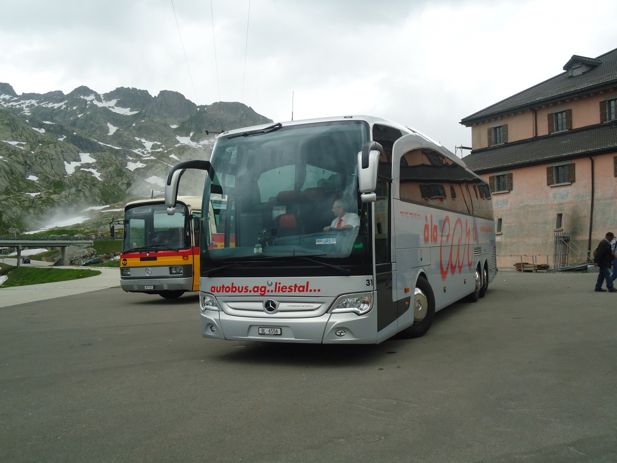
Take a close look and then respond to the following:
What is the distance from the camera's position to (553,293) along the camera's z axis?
16.2 meters

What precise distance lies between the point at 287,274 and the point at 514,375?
2847 millimetres

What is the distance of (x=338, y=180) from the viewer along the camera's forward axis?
22.9ft

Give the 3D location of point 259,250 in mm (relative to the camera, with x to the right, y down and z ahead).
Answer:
(-621, 237, 7109)

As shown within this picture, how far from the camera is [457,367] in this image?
676 cm

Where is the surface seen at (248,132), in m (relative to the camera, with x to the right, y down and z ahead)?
(-0.81, -1.34, 7.62)

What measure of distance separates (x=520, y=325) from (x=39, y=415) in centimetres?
790

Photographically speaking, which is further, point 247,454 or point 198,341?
point 198,341

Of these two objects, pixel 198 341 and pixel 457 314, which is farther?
pixel 457 314

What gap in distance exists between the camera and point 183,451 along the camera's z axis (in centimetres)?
409

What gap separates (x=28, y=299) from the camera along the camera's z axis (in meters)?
20.1

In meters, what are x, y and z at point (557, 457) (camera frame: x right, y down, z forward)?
(1.72, 1.56, 3.89)

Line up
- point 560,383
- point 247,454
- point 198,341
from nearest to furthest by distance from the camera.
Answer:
point 247,454, point 560,383, point 198,341

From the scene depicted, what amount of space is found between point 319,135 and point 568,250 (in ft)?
112

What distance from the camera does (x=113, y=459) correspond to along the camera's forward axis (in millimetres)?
4004

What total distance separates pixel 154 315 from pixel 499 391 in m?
9.75

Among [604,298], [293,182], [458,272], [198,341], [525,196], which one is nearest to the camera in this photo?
[293,182]

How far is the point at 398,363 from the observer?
7074 millimetres

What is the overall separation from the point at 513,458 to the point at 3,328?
11.2 m

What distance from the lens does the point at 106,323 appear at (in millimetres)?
12203

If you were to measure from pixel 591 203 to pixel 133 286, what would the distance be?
30395mm

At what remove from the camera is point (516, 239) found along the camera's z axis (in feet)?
131

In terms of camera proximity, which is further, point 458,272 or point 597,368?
point 458,272
